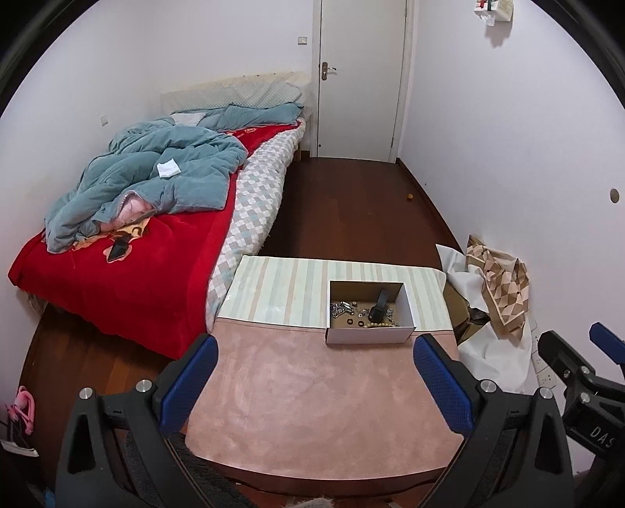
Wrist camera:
Q: What is the distance between the camera and pixel (469, 139) (millimetres)?
A: 1058
Q: I'm trying to figure out if pixel (226, 195) or pixel (335, 410) is closer to the camera. Which?
A: pixel (335, 410)
Q: Pixel (413, 252) is it farther from camera than pixel (459, 385)?
A: yes
Q: Can you tell how far pixel (450, 177) is from the camera (millimetres)?
A: 1362
Q: Let me know the depth of pixel (233, 289). [millimetres]
A: 584
